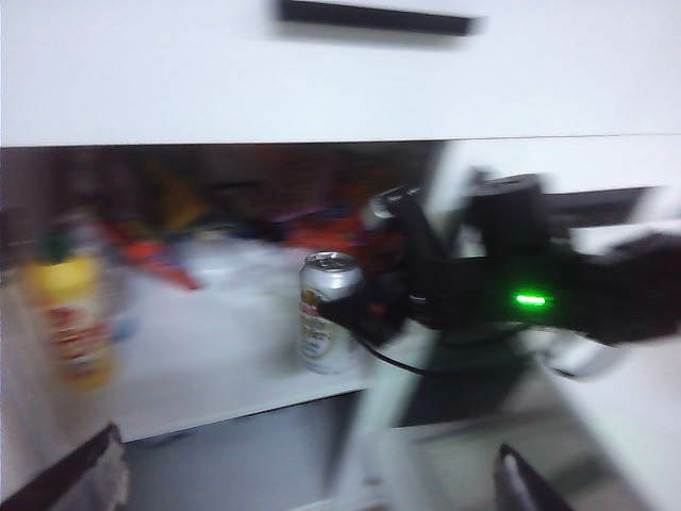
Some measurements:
Ignoring sideways offset, the can at (330,274) is ahead of the fingertips along the gripper's axis by 0.324m.
